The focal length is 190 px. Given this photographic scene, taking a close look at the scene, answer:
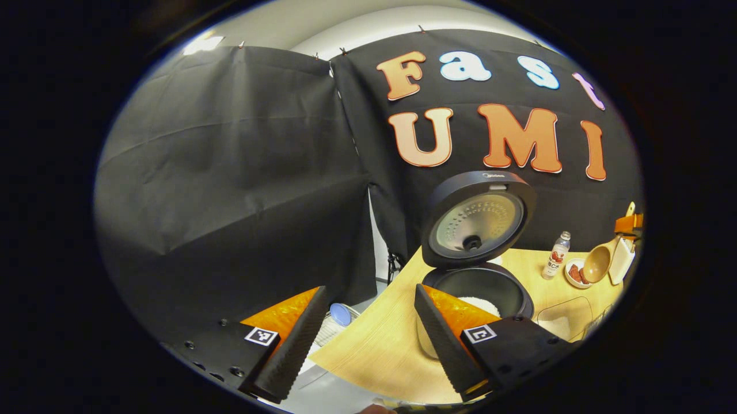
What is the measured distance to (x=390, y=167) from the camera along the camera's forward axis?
1099mm

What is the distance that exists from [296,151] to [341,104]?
597mm

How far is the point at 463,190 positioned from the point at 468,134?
634mm

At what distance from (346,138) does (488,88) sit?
34.19 inches

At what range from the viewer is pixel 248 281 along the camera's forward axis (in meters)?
0.530

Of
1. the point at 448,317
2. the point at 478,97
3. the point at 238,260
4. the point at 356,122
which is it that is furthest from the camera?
the point at 356,122

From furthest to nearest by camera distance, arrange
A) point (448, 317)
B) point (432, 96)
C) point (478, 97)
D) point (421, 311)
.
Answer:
point (432, 96) → point (478, 97) → point (421, 311) → point (448, 317)

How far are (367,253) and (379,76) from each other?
1.366m

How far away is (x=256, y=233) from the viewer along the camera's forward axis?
1.831ft

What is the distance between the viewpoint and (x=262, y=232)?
1.899 feet

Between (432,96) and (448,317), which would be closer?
(448,317)

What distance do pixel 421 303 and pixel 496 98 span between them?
914 mm

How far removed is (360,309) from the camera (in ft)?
4.218

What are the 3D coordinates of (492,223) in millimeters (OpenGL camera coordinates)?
(251, -34, -309)

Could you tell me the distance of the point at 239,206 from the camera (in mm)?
511

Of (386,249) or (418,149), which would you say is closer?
(418,149)

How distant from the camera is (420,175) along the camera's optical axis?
0.943m

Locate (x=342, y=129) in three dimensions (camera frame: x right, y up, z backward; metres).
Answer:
(-0.153, 0.551, -1.031)

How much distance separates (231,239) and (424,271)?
28.11 inches

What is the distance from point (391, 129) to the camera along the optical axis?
0.972 m

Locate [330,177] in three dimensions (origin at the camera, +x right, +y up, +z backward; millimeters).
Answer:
(-189, 175, -900)

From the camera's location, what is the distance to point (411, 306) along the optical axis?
47.4cm

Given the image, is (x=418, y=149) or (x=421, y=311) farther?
(x=418, y=149)
